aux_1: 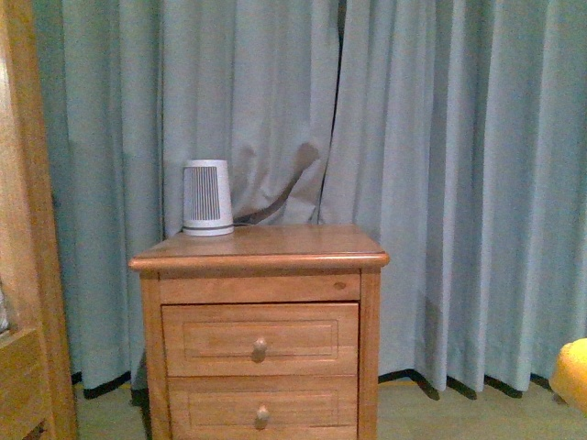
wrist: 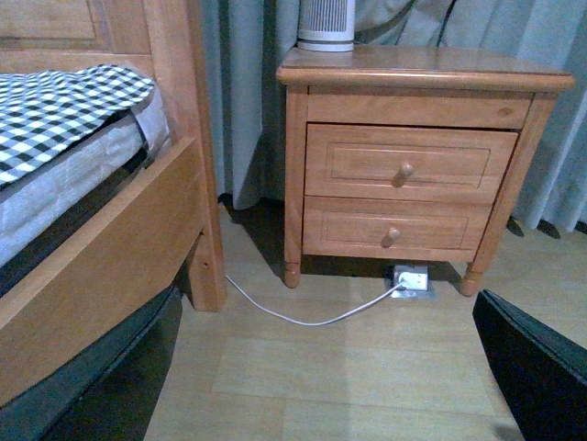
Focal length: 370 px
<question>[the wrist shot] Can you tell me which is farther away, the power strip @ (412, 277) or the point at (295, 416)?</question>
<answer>the power strip @ (412, 277)</answer>
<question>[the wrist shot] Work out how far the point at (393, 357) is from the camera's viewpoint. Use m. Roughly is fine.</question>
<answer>0.69 m</answer>
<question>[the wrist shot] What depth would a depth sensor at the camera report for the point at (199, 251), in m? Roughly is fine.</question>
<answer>0.70 m</answer>
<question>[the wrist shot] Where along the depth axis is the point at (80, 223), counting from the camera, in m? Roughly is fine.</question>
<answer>0.35 m</answer>
